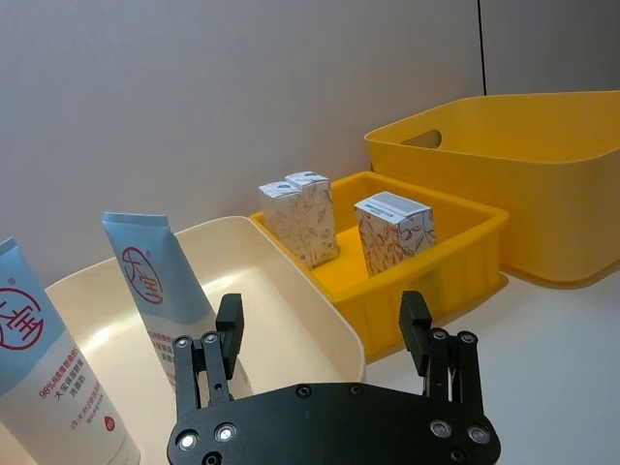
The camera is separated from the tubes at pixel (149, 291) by 22.6 cm.
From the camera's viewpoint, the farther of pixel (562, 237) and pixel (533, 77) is pixel (533, 77).
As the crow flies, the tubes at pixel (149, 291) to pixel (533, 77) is 65.2 cm.
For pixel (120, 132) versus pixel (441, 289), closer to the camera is pixel (441, 289).
